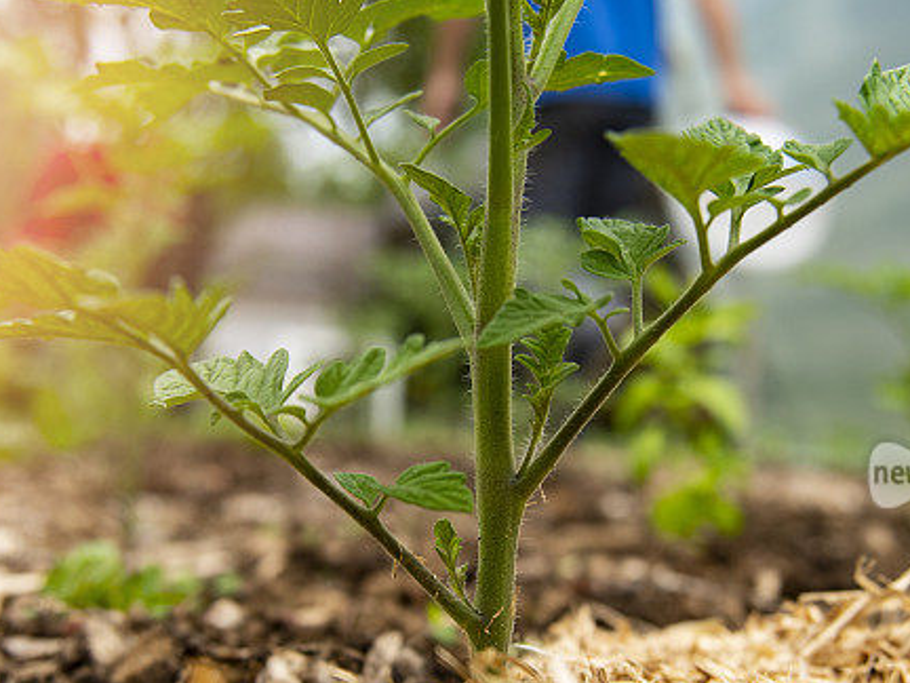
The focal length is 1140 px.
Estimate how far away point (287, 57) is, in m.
0.292
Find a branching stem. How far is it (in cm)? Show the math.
Position in the image: (660, 327)
Edges: (517, 475), (892, 154)
Size in the image = √((892 - 517)² + (475 - 154)²) = 494 px
Physical size ≈ 12.2 cm
Distance = focal length × physical size / size in the image = 1140 × 12.2 / 494 = 28.2 cm
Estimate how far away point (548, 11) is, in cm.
29.2
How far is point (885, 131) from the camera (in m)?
0.259
